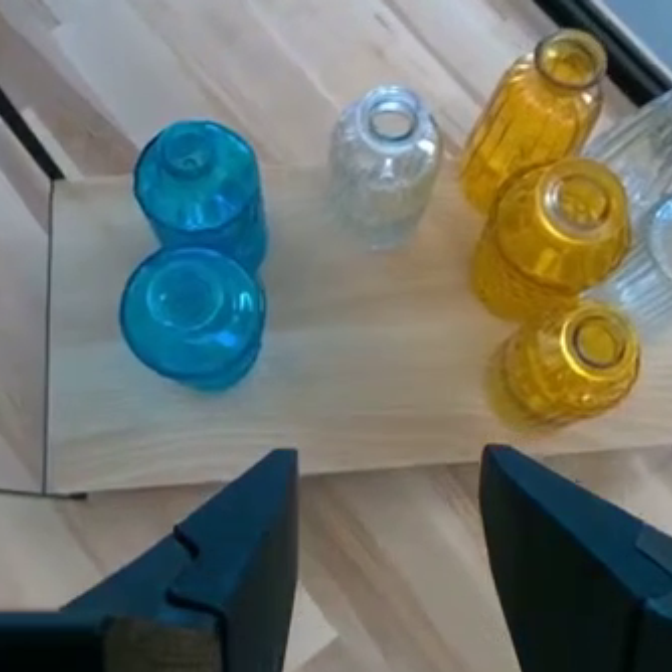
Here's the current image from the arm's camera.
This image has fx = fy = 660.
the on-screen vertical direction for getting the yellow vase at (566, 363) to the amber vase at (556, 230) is up
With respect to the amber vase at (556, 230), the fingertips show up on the left side of the frame.
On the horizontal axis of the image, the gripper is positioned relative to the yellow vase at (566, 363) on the left.
